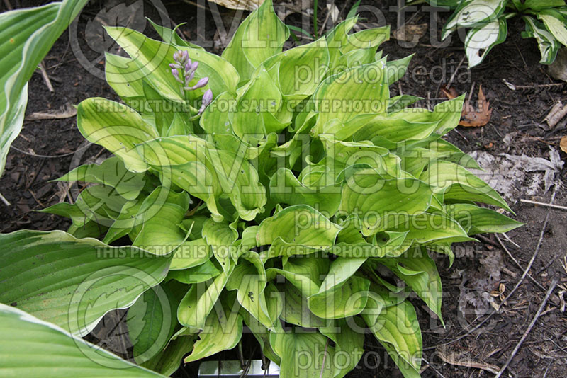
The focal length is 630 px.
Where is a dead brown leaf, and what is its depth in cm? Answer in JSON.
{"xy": [470, 110], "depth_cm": 72.5}
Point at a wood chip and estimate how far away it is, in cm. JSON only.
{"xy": [54, 114], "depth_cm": 71.1}
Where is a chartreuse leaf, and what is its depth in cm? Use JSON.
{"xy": [161, 59], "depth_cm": 56.8}
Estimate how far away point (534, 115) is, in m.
0.725
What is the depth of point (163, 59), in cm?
56.8
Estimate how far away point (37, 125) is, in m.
0.707
